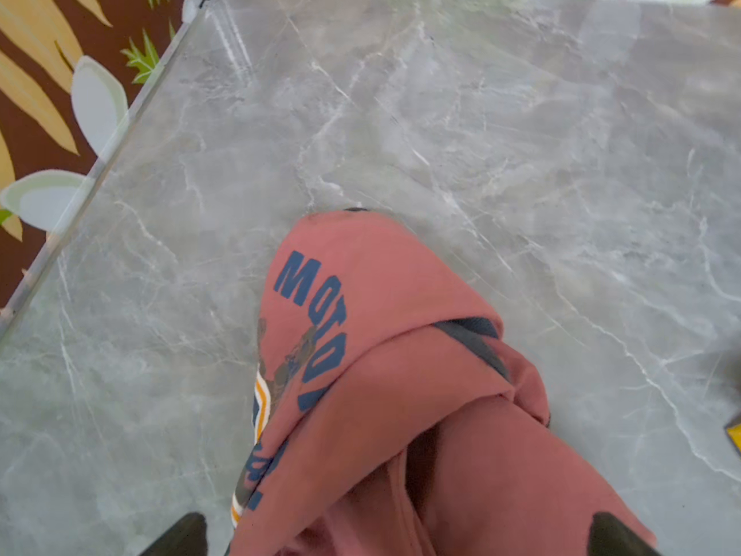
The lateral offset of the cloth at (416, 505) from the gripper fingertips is 0.009 m right.
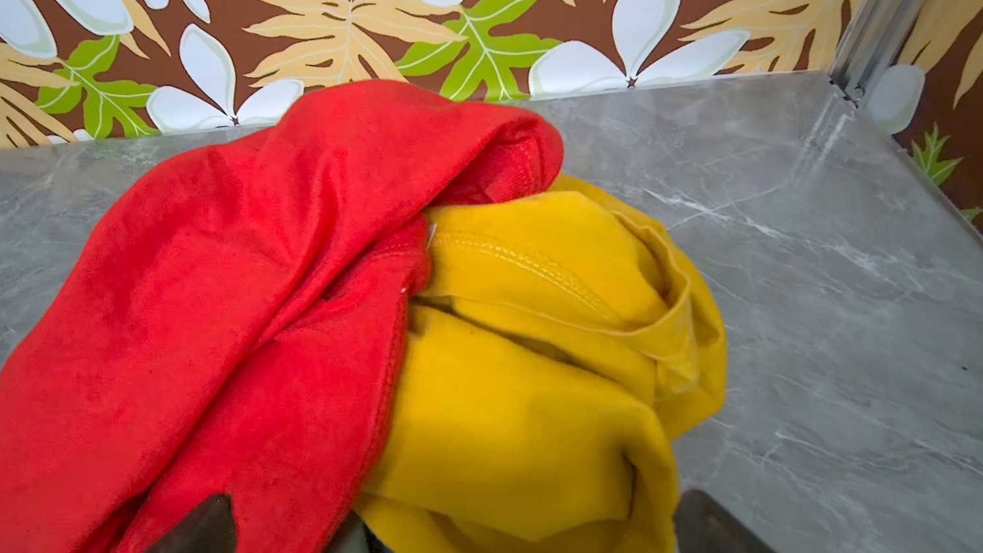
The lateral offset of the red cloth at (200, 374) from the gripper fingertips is 0.085 m left.
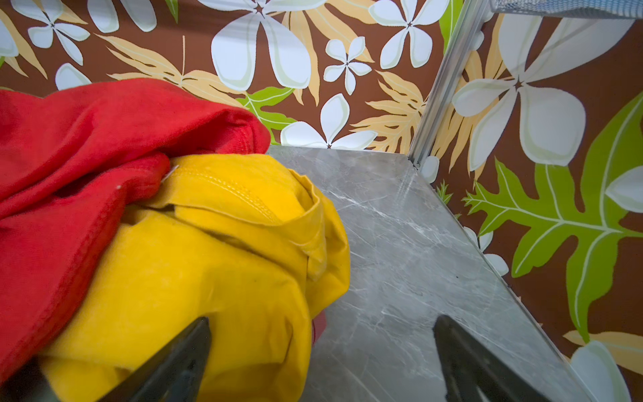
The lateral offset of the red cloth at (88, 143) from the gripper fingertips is 0.112 m left.
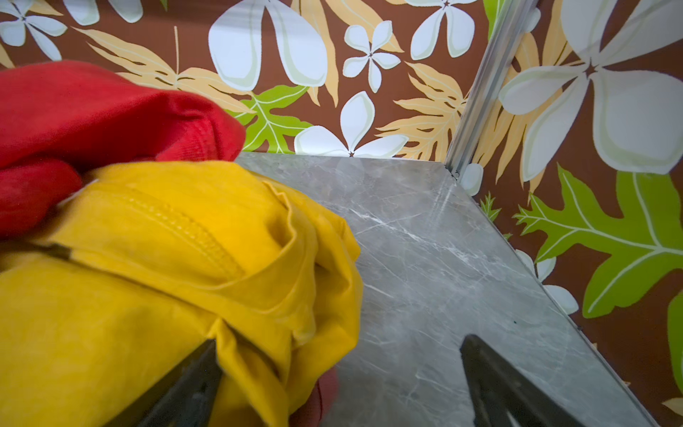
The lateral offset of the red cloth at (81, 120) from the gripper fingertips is 0.089 m left.
